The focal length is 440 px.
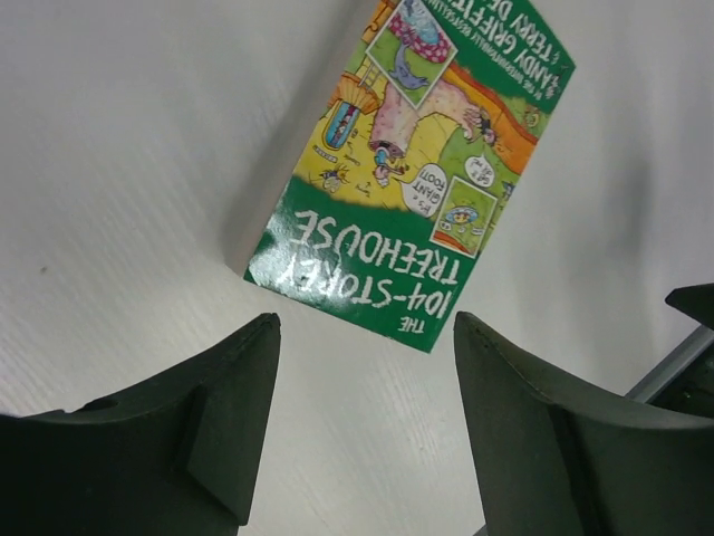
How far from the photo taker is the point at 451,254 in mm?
251

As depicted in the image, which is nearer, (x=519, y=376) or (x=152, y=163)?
(x=519, y=376)

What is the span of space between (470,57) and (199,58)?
0.132 m

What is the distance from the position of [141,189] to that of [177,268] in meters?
0.039

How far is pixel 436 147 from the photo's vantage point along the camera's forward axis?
0.227 meters

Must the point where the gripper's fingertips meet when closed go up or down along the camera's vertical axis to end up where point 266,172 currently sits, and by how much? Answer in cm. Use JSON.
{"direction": "up", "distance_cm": 6.6}

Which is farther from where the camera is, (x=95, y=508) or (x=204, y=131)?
(x=204, y=131)

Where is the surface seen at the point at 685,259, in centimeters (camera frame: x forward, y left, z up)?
(42.8, -32.1, 0.9)

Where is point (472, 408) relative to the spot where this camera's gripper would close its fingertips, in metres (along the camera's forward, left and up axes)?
(-0.029, -0.029, -0.019)

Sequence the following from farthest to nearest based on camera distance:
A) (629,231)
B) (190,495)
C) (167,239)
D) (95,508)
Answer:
(629,231)
(167,239)
(190,495)
(95,508)

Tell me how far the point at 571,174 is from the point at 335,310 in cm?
21.1

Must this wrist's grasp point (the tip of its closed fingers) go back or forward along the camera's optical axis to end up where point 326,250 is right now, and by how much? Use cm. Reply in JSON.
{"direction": "forward", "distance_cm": 6.1}

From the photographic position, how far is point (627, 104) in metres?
0.325

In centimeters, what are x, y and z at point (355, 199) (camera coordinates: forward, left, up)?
(21.1, 0.4, 3.4)

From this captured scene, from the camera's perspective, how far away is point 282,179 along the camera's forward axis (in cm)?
21.5

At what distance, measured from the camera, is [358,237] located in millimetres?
217

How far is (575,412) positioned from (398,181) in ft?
0.557

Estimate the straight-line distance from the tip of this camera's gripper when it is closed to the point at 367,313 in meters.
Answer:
0.082

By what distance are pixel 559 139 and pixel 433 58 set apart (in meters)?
0.134

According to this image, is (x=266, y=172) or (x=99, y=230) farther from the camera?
(x=266, y=172)

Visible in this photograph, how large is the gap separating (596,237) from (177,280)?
312 millimetres

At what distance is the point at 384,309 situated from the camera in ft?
0.777

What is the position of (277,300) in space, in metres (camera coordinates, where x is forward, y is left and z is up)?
(0.231, 0.045, -0.017)

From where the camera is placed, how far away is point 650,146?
1.156 feet

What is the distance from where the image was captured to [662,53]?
1.079 feet

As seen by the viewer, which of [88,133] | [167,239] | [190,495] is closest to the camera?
[190,495]

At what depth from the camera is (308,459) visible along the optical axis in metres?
0.268
